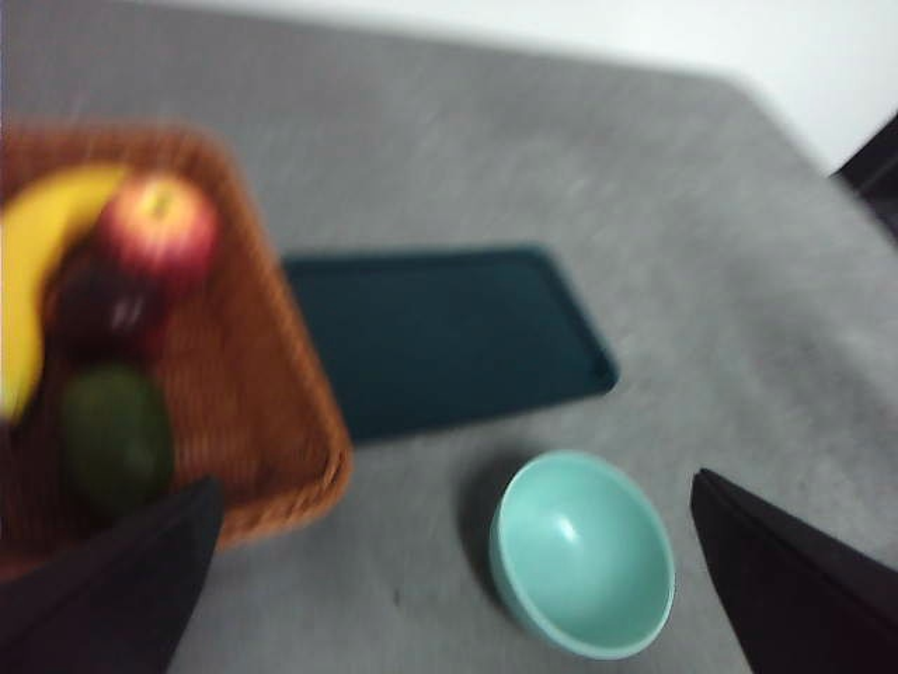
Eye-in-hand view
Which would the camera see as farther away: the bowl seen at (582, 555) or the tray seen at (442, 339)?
the tray
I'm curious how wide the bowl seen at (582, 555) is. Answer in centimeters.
12.1 cm
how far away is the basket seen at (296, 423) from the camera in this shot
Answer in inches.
14.5 in
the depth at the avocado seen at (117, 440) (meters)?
0.308 m
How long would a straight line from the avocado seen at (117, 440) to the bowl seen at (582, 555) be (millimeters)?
288 mm
